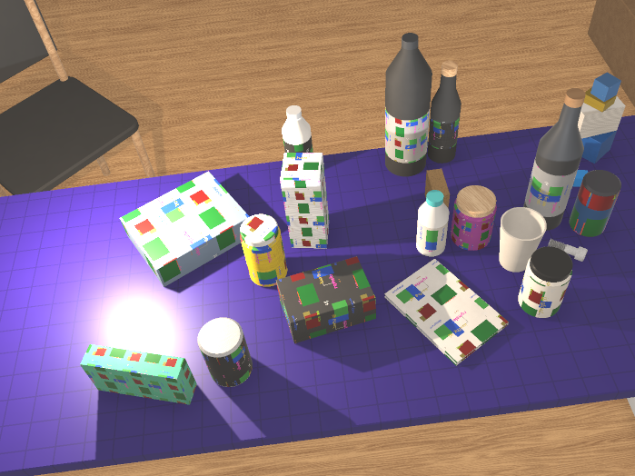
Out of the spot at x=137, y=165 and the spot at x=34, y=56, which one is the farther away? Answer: the spot at x=137, y=165
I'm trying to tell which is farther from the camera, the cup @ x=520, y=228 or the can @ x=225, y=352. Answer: the cup
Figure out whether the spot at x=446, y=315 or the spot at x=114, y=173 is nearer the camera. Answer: the spot at x=446, y=315
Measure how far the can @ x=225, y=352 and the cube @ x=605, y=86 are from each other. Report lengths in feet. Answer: 2.9 ft
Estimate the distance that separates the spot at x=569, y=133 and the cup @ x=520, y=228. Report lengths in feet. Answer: 0.6 ft
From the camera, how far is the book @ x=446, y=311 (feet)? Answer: 3.9 ft
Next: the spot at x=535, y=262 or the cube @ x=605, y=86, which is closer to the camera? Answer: the spot at x=535, y=262
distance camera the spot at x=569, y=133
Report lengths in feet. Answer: 3.7 ft
